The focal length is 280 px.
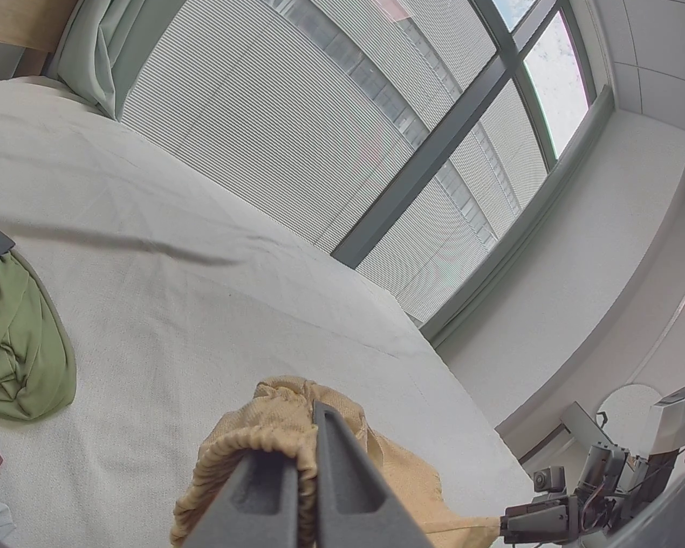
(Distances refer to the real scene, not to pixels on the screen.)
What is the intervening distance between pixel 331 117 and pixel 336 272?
68.9 cm

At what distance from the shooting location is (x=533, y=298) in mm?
1793

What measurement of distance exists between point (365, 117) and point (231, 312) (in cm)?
116.5

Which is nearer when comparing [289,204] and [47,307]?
[47,307]

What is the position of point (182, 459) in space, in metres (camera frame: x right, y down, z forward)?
(-0.134, 0.166, 0.194)

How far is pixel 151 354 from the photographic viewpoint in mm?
250

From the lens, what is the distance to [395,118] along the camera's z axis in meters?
1.29

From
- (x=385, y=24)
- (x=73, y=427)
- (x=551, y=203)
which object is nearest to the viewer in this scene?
(x=73, y=427)

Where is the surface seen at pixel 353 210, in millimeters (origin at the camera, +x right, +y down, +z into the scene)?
(60, -341, 1480)

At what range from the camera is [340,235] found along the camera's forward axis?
5.028 feet

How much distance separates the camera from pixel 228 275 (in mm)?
506

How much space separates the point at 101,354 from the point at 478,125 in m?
1.83

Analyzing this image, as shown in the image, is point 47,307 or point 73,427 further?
point 47,307

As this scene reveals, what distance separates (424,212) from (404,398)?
3.863 ft

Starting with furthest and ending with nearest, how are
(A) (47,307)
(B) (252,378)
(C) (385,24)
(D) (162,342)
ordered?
(C) (385,24), (B) (252,378), (D) (162,342), (A) (47,307)

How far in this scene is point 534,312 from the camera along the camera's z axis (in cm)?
175.8

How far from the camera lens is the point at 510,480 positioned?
67.1 centimetres

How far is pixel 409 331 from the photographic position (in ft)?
4.18

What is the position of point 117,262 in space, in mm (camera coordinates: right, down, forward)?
(-298, -12, 300)

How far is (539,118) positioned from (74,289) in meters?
2.47

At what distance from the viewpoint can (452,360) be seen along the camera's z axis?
199.1 centimetres

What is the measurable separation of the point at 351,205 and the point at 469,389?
1494 mm

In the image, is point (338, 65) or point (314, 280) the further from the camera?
point (338, 65)
